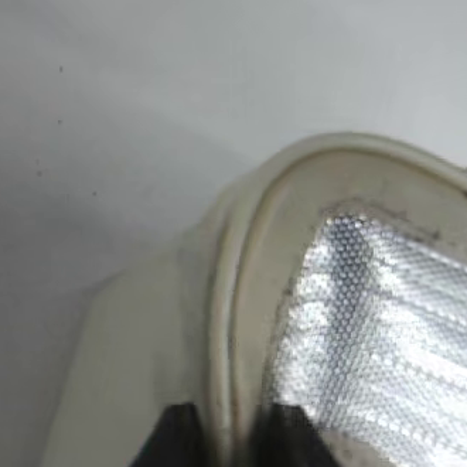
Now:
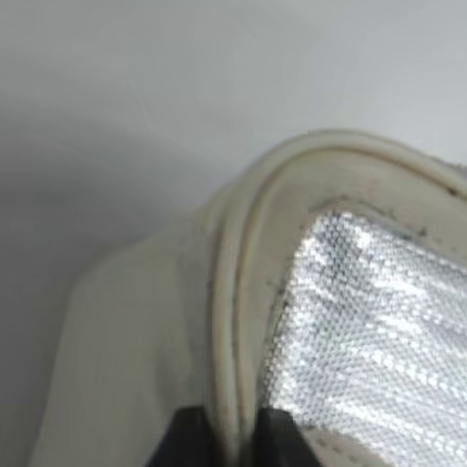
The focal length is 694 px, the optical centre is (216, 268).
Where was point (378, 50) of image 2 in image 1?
out of view
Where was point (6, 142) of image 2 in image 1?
[159, 103]
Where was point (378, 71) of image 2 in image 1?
out of view
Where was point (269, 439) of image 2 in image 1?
on the gripper
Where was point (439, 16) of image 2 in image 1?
out of view
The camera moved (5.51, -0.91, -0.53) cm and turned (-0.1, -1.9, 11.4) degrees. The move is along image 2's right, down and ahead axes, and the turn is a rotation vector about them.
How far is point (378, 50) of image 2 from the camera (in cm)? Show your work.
In image 1: out of view, so can't triangulate
Estimated depth: about 31.2 cm
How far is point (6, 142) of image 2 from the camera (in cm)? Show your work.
In image 1: (159, 103)
Lens distortion: small
Without the rotation = (159, 103) rotated by (0.1, 1.9, -11.4) degrees = (150, 114)
Disparity in x = 150 - 6 = 144 px
Pixels from centre = 150 - 216 = -66 px
Depth = (focal length * move right - pixels from centre * move ahead) / disparity = (694 * 5.51 - (-66) * (-0.53)) / 144 = (3823.94 - 34.98) / 144 = 3788.96 / 144 = 26.3 cm
